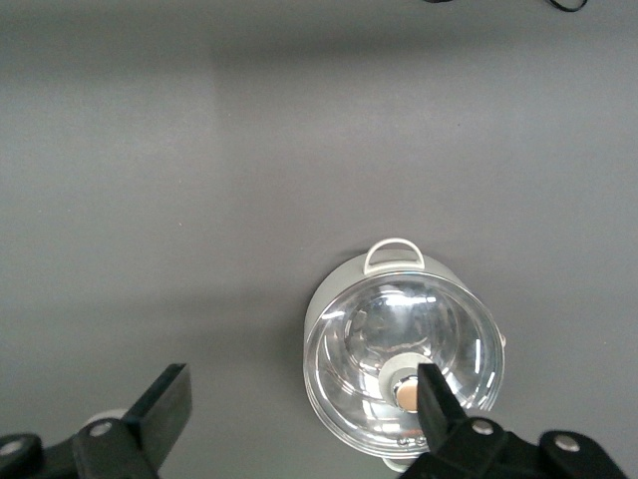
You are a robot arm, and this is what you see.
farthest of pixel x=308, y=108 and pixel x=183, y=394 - pixel x=308, y=108
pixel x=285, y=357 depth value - 59.8cm
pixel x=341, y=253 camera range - 57.1cm
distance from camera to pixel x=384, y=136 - 54.4cm
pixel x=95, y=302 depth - 58.2cm
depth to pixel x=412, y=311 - 56.1cm
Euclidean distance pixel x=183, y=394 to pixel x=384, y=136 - 46.9cm
